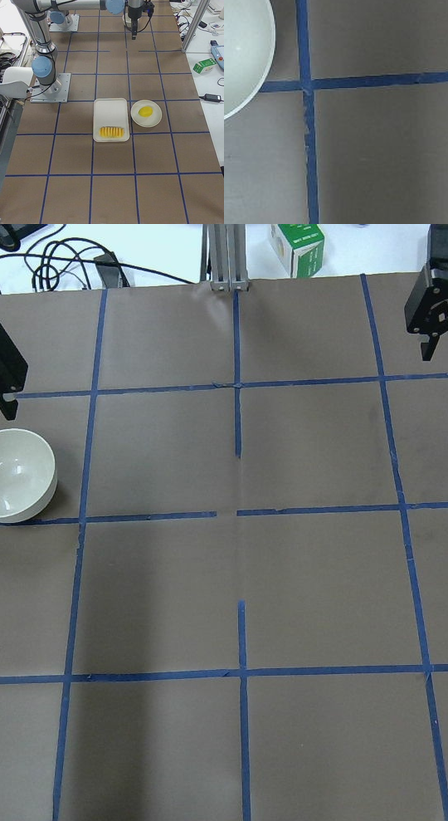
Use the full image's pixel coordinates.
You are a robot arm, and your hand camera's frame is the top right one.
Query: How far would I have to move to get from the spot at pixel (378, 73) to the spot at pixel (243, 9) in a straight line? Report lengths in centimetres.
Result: about 13.7 cm
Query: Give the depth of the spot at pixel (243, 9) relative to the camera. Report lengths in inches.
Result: about 17.8 in
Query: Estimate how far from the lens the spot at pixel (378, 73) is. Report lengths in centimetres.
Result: about 49.1 cm
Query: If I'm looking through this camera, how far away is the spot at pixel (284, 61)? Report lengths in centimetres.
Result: about 48.3 cm
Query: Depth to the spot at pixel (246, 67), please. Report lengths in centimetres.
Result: about 44.9 cm
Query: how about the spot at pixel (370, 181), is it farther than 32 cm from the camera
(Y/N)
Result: Y
